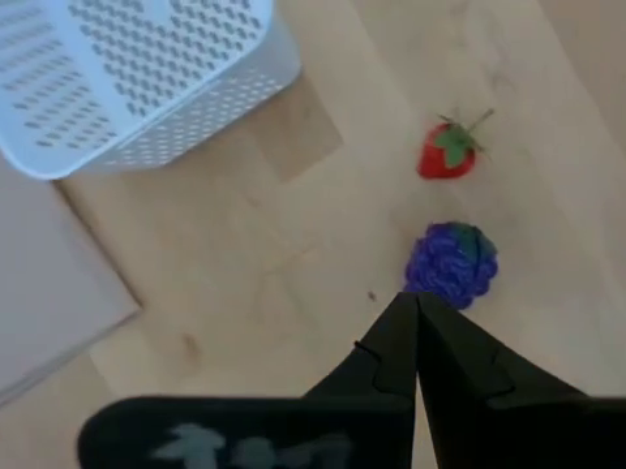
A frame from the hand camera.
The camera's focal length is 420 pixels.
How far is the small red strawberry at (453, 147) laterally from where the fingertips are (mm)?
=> Should be 36mm right.
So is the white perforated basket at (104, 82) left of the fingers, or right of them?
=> Left!
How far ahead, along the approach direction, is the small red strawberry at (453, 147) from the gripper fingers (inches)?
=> 6in forward.
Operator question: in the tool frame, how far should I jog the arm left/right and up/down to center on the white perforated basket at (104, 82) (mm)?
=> It's 184mm left and 55mm up.
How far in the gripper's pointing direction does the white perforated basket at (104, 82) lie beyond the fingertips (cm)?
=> That'd be 19cm.
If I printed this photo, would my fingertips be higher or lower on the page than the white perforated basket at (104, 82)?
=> In the photo, the fingertips appear lower than the white perforated basket at (104, 82).
